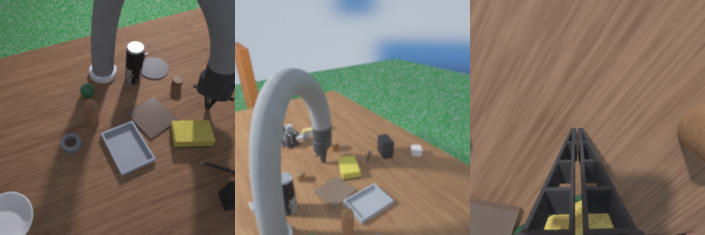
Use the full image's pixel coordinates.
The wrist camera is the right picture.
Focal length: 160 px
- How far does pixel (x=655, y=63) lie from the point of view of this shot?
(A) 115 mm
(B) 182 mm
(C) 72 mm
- (A) 115 mm
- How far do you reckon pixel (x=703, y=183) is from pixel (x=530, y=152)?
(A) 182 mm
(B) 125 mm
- (A) 182 mm
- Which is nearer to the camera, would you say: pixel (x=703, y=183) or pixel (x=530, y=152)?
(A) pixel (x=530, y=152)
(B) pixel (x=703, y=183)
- (A) pixel (x=530, y=152)
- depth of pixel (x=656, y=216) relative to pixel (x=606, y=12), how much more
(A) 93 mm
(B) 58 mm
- (A) 93 mm
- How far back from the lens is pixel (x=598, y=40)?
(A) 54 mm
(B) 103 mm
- (B) 103 mm
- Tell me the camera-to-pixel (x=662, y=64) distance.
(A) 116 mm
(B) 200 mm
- (A) 116 mm
